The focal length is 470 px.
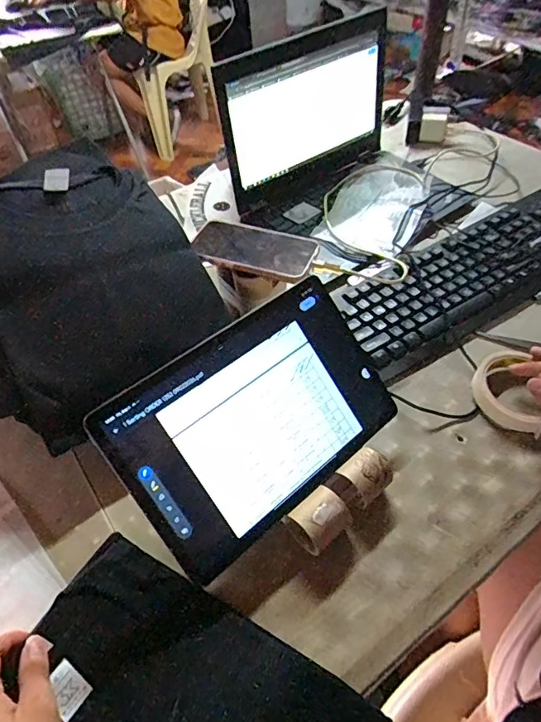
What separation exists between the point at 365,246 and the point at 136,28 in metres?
2.34

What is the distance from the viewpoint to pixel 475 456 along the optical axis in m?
0.48

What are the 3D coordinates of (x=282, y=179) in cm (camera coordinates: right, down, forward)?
(2.0, -29.8, 77.7)

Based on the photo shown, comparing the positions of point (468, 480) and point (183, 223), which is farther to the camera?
point (183, 223)

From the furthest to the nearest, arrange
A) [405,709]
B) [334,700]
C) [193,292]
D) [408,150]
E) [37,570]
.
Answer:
[408,150] → [405,709] → [193,292] → [37,570] → [334,700]

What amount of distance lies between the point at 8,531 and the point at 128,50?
2.54m

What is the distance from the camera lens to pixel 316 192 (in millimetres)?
796

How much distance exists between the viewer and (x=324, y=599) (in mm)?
400

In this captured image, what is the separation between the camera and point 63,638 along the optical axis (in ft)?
1.23

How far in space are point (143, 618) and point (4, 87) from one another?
8.459ft

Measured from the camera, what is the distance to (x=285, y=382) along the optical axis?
436 mm

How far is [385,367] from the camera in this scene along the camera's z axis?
1.793ft

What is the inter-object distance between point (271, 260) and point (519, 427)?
1.044 ft

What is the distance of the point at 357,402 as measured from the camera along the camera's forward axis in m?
0.47

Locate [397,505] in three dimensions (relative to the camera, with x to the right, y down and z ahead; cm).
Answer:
(12.1, 13.7, 45.0)

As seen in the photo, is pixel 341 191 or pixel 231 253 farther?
pixel 341 191

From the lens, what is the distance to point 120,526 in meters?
0.44

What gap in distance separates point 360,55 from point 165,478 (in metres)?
0.75

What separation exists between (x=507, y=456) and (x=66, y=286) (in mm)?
478

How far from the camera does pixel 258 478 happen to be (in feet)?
1.34

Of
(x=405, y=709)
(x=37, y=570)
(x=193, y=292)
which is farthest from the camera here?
(x=405, y=709)

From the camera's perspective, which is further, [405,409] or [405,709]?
[405,709]

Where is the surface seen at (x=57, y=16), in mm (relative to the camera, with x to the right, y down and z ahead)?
(-921, -1486, 2044)
